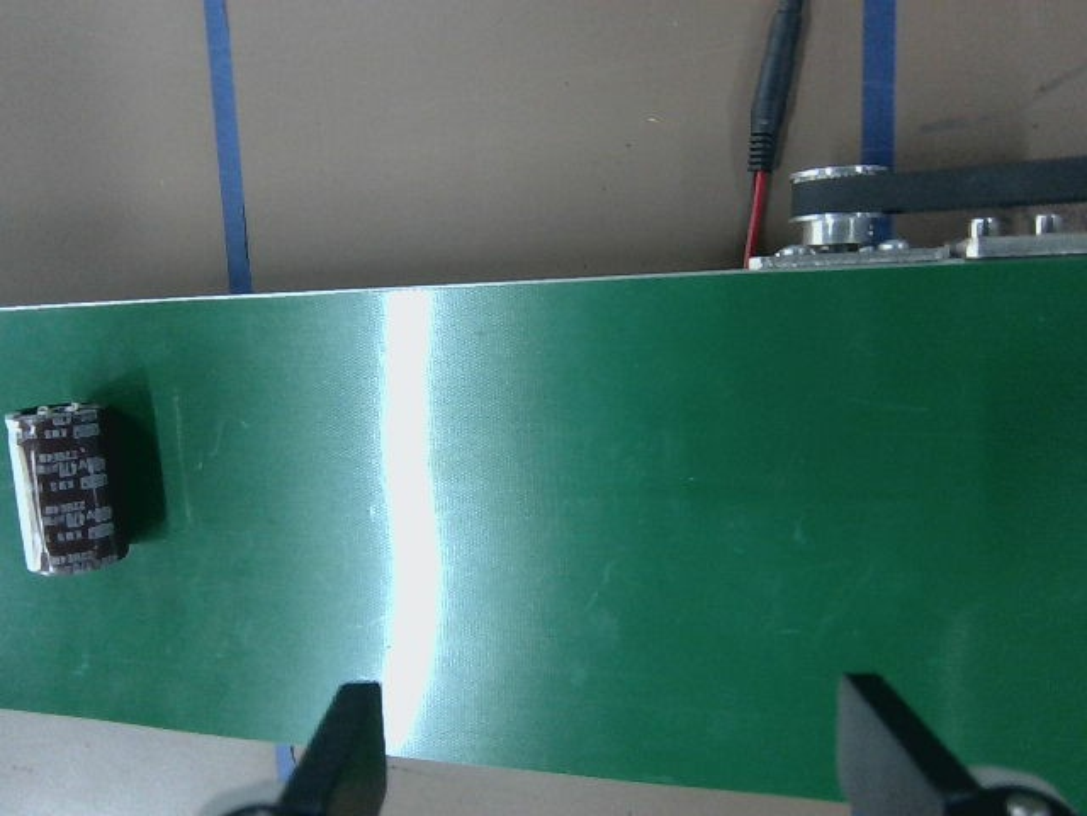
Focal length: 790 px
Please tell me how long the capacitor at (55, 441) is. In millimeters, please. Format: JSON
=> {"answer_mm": 56}
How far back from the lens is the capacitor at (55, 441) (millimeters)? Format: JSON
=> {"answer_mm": 252}
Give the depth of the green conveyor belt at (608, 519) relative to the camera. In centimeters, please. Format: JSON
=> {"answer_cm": 23.1}
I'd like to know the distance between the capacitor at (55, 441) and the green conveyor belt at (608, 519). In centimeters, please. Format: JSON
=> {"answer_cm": 18.0}
